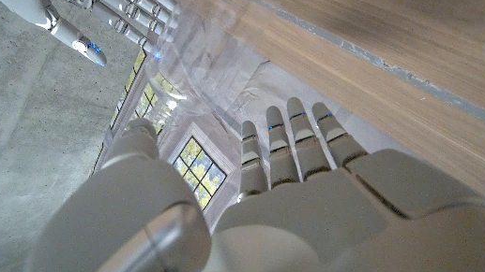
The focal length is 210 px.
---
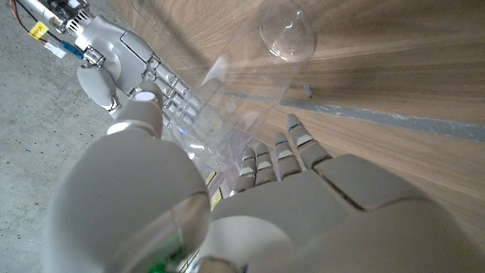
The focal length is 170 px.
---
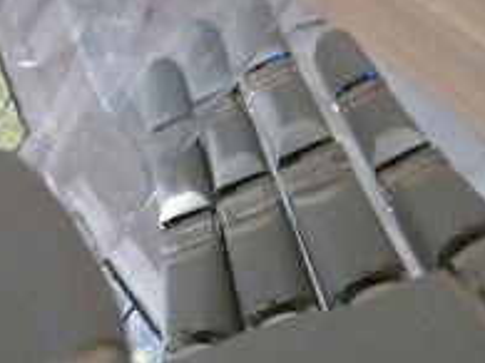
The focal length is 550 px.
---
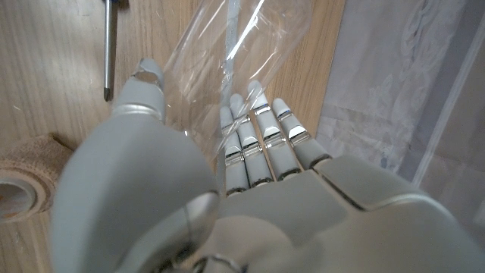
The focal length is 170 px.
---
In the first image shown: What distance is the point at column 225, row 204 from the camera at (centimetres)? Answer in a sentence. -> Looking through the camera, the point at column 225, row 204 is about 54.7 cm away.
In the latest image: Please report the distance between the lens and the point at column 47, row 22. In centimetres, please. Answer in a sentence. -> The depth at the point at column 47, row 22 is 17.3 cm.
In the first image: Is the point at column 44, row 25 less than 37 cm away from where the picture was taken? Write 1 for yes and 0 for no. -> 1
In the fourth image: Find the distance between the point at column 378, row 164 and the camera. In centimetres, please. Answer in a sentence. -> The distance from the camera to the point at column 378, row 164 is 31.5 cm.
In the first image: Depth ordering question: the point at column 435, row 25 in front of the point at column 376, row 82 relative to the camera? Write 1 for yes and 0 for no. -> 1
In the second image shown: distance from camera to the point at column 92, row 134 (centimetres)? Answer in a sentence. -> The camera sees the point at column 92, row 134 at a depth of 63.9 cm.
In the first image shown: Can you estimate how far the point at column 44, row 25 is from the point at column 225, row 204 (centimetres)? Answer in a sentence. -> The 3D distance between the point at column 225, row 204 and the point at column 44, row 25 comes to 44.7 cm.
